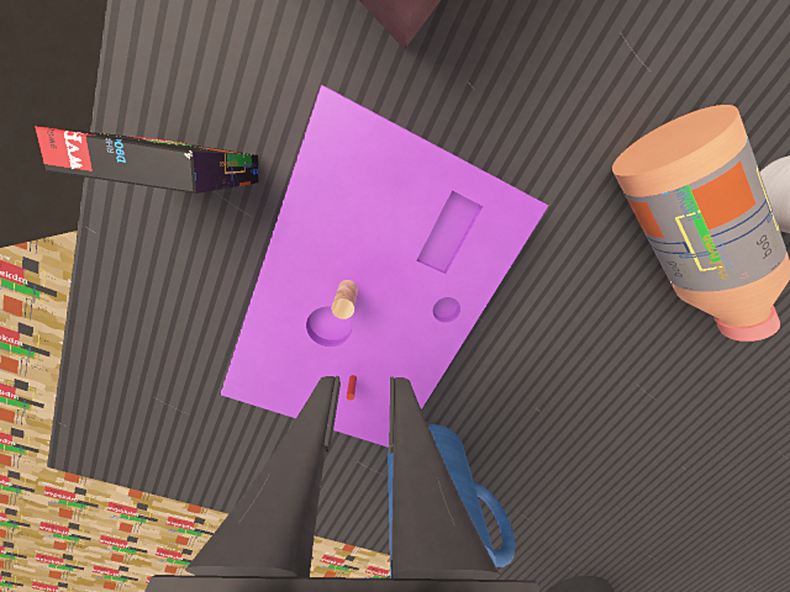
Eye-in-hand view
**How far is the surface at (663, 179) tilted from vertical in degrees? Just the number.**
41

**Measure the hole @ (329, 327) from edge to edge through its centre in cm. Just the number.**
2.9

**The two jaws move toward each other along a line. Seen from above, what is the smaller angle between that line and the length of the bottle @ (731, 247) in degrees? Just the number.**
49

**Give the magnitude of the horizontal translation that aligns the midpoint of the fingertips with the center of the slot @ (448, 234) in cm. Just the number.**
6.1

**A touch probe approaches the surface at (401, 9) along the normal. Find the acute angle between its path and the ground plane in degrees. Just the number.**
0

